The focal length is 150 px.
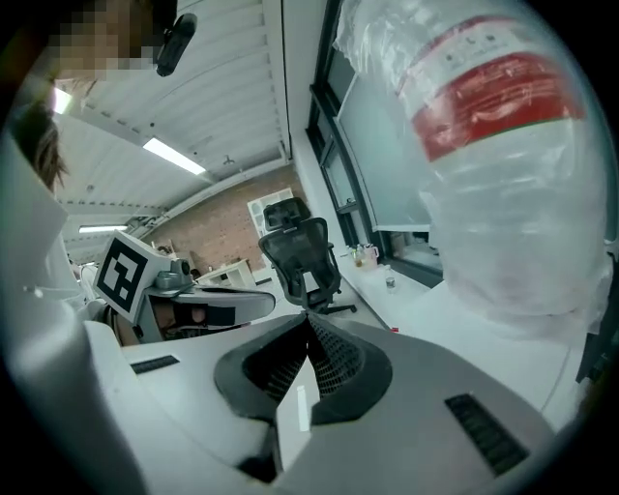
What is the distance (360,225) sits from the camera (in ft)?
6.645

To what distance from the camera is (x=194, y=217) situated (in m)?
3.150

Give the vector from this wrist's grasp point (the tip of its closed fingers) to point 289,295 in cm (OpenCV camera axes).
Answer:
(-14.9, 36.6, 103.4)

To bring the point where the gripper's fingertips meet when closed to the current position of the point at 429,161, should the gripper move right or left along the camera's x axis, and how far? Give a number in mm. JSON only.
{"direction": "right", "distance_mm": 143}

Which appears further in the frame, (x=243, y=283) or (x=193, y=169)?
(x=243, y=283)

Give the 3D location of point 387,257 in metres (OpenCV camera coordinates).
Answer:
(0.818, 0.144, 1.411)

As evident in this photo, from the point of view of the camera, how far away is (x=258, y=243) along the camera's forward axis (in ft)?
3.317

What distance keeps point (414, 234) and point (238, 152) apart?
10.304 feet

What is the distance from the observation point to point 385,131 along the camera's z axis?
29.84 inches

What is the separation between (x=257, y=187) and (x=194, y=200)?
1.602 m

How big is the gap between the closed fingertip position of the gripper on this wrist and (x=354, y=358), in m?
0.056

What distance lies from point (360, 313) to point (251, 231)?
288.1 cm

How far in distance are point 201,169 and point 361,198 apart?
248.7 centimetres

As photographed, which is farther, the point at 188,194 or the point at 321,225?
the point at 188,194

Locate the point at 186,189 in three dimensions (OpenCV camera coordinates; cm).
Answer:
(-287.5, -126.4, 270.6)

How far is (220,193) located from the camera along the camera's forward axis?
312.8 cm

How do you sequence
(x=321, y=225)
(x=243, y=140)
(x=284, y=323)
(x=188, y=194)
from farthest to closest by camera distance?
(x=188, y=194) > (x=243, y=140) > (x=321, y=225) > (x=284, y=323)

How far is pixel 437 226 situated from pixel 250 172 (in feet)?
11.424

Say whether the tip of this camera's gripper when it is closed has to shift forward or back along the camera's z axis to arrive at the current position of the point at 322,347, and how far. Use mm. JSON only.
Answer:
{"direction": "back", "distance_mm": 26}

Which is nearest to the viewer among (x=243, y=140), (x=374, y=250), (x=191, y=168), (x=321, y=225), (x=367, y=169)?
(x=321, y=225)

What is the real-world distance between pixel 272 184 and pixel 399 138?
9.703 ft

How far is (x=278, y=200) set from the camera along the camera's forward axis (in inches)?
120.58

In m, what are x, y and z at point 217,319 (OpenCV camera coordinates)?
(-0.090, 0.074, 0.120)

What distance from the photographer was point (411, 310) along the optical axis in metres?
0.218

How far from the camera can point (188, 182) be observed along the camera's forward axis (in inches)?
97.61

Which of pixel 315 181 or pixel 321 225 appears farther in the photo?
pixel 315 181

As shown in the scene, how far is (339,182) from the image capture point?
6.248 feet
